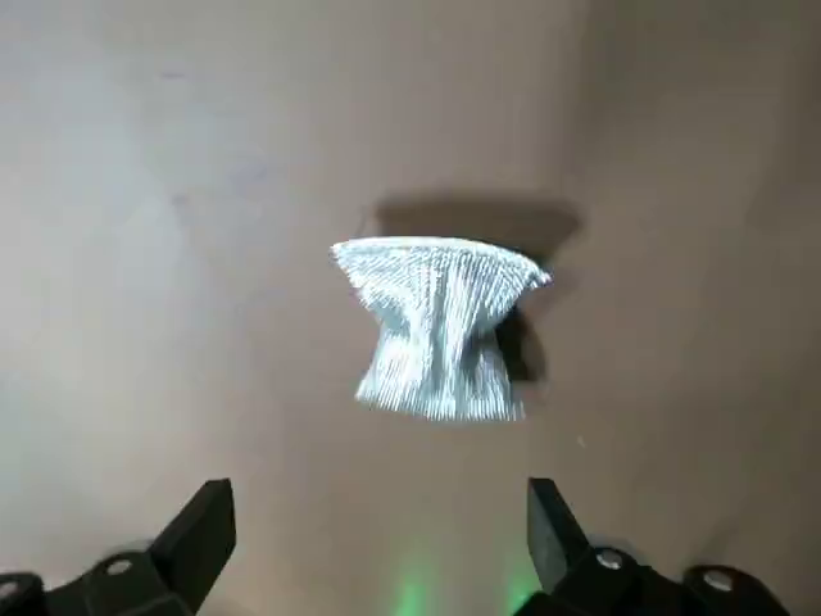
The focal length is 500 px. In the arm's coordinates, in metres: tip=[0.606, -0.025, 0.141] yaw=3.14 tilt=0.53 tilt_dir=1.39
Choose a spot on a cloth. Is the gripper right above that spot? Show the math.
Cloth: pixel (440, 327)
Going straight down, the gripper lands at: (416, 293)
Offset right in the picture ≈ 0.012 m
Offset up in the picture ≈ -0.019 m
Picture right, in the arm's axes = (cos(yaw), sin(yaw)) = (cos(3.14), sin(3.14)) = (-1.000, 0.002)
Picture up, in the arm's axes = (-sin(yaw), cos(yaw)) = (-0.002, -1.000)
Move = offset right × picture right + offset up × picture up = 0.012 × (-1.000, 0.002) + (-0.019) × (-0.002, -1.000) = (-0.012, 0.019) m
Goal = tip + move = (0.606, -0.025) + (-0.012, 0.019) = (0.594, -0.006) m
Length of the move = √((-0.012)² + 0.019²) = 0.022 m
Lined up (within 0.02 m)? 0.022 ≥ 0.02, so no
